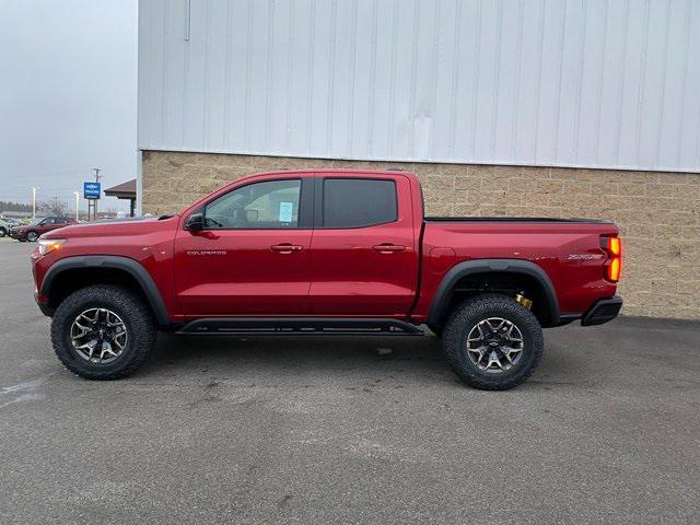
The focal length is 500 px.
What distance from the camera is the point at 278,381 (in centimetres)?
469

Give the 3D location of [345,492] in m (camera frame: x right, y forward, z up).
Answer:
(-0.03, 2.84, -1.30)

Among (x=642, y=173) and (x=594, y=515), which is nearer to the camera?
(x=594, y=515)

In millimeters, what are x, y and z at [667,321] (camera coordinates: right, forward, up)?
(5260, 8297, -969)

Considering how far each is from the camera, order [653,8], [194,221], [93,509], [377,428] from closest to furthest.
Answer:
[93,509]
[377,428]
[194,221]
[653,8]

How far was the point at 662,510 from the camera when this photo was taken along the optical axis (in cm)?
273

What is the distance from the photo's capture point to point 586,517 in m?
2.64

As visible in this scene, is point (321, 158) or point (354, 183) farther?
point (321, 158)

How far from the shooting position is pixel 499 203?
842 cm

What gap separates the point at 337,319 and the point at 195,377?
1471 millimetres

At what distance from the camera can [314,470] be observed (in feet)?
10.1

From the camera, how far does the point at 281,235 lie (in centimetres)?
454

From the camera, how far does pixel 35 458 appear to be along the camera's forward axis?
315 cm

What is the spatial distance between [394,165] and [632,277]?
14.4 ft

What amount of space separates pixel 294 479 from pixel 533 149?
7049 millimetres

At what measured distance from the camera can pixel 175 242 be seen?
451 centimetres

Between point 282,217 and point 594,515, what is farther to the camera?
point 282,217

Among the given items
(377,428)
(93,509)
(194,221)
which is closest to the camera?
(93,509)

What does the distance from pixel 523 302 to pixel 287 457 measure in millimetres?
2696

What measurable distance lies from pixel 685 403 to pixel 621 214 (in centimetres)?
466

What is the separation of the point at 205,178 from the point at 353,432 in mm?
6006

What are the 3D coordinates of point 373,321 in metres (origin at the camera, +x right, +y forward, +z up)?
(0.22, 4.64, -0.54)

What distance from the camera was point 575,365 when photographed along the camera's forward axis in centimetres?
550
